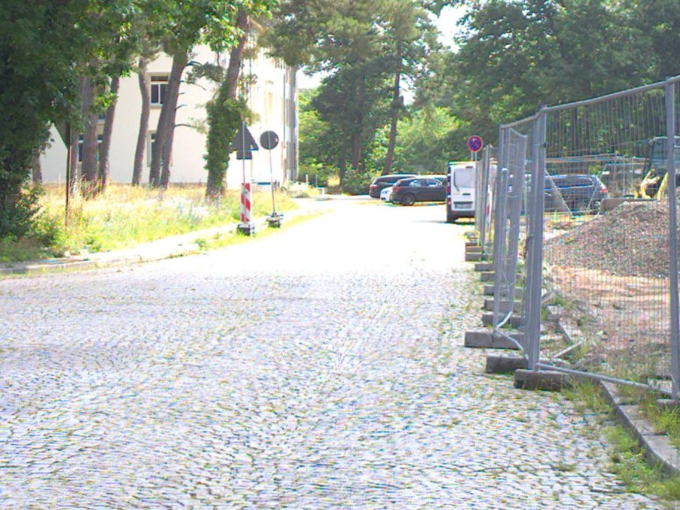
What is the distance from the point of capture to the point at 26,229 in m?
47.5

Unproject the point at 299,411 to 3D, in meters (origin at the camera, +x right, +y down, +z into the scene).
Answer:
(-0.27, 1.03, 17.08)

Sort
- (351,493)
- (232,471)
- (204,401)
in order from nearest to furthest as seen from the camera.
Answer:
(351,493)
(232,471)
(204,401)

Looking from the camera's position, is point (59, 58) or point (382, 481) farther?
point (59, 58)

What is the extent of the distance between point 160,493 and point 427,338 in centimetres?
1285

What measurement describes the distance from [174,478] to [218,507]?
1.24 metres

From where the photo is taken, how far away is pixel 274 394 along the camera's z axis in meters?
18.4

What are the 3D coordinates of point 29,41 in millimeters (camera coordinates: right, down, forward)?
(-5655, -3854, 46578)

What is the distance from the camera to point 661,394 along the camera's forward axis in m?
17.1

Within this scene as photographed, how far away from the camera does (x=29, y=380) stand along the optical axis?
742 inches

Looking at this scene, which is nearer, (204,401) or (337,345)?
(204,401)

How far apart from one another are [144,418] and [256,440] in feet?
4.99

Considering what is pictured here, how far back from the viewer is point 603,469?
45.8 feet

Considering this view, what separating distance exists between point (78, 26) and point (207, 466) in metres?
34.8

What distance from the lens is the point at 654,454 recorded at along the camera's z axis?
1465cm

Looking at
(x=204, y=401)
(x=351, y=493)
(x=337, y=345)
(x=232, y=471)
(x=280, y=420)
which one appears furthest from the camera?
(x=337, y=345)

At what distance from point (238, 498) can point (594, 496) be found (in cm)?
177

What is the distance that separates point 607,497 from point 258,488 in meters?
1.74

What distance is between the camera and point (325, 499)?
1244 cm

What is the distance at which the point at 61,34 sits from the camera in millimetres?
46889

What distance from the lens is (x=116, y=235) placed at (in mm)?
51178

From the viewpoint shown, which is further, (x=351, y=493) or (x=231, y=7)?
(x=231, y=7)

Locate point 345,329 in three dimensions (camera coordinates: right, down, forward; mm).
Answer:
(56, 760, 26538)
